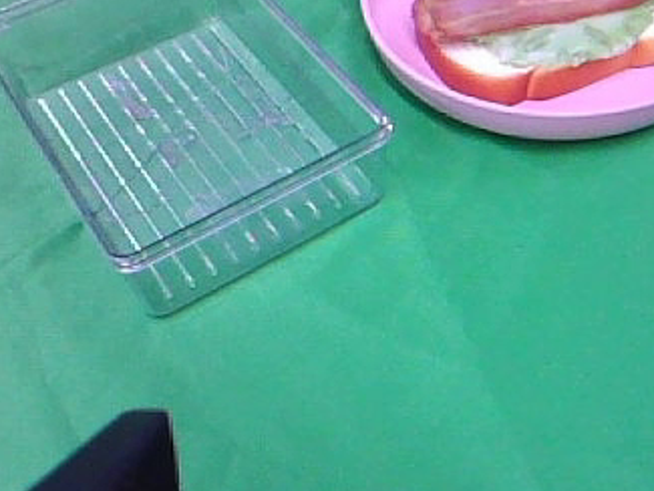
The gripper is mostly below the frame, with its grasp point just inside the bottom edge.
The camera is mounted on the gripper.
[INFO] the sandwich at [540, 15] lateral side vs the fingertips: Right
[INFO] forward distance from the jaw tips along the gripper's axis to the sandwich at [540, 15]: 0.412 m
